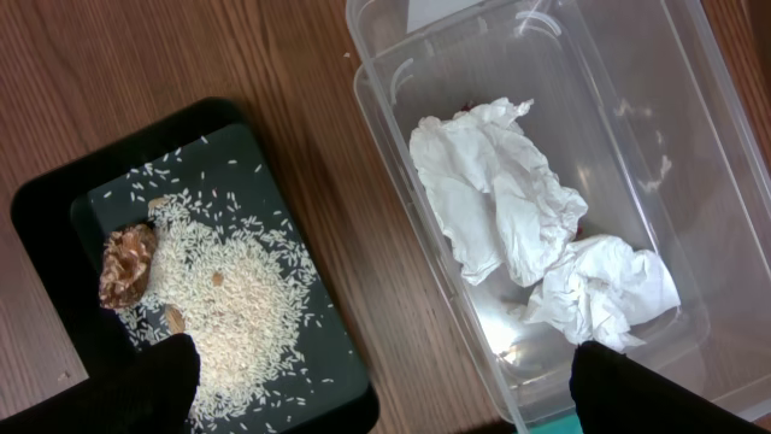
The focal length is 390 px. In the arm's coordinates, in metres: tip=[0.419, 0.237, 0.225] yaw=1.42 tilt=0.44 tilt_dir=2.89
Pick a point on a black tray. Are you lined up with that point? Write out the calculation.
Black tray: pixel (65, 217)
Going straight down, the gripper lands at: (373, 253)
Gap right in the picture ~ -0.249 m
Gap up in the picture ~ 0.028 m
Picture right, in the arm's axes = (cos(yaw), sin(yaw)) = (cos(1.42), sin(1.42)) = (0.150, 0.989)
Picture up, in the arm's axes = (-sin(yaw), cos(yaw)) = (-0.989, 0.150)
Move = gap right * picture right + gap up * picture up = -0.249 * (0.150, 0.989) + 0.028 * (-0.989, 0.150) = (-0.065, -0.242) m
Goal = tip + move = (0.419, 0.237) + (-0.065, -0.242) = (0.354, -0.005) m
Length of the move = sqrt((-0.065)**2 + (-0.242)**2) = 0.251 m
Lined up (within 0.02 m)? 0.251 >= 0.02, so no
